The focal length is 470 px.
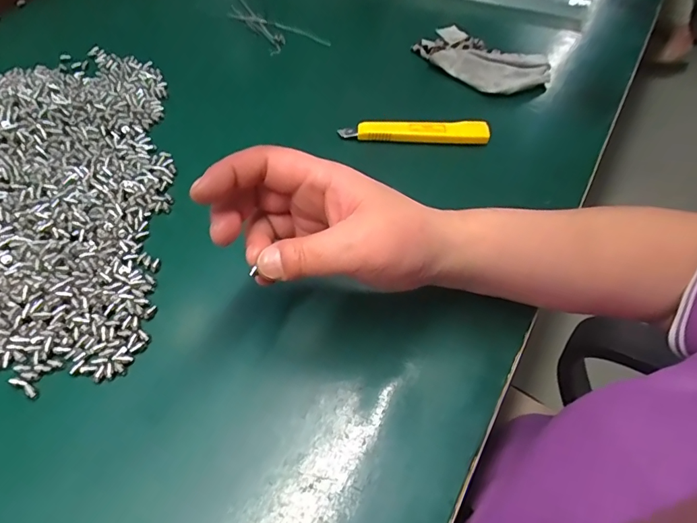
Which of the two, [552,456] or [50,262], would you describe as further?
[50,262]

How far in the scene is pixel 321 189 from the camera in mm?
240

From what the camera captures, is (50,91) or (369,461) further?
(50,91)

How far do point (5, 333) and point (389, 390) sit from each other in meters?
0.241

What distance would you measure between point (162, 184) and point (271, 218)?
0.147 metres

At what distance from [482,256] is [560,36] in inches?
16.16

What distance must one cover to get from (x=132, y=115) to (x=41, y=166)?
8.6 cm

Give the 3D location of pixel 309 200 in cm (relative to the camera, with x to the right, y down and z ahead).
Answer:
(-2.1, -3.2, 24.6)

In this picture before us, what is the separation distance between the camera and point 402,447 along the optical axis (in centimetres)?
26.2

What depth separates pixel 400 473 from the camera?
255 millimetres

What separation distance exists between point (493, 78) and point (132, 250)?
358mm

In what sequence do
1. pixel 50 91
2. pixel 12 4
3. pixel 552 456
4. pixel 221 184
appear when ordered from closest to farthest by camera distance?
pixel 221 184
pixel 552 456
pixel 50 91
pixel 12 4

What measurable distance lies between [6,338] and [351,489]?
22.9 cm

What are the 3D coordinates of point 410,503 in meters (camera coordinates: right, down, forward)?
(0.033, 0.129, 0.247)

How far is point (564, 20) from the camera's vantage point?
567mm

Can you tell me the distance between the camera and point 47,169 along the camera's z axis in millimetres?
364

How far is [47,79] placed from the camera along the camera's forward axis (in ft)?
1.382

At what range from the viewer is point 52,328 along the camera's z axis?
0.291 meters

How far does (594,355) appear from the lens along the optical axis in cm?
47.8

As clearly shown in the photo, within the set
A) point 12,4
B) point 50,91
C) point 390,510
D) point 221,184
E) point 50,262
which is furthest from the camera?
point 12,4

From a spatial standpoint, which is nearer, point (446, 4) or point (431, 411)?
point (431, 411)

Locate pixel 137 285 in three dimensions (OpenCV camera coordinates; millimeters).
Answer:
(-143, 16, 314)

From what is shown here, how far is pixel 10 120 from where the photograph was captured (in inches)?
14.83
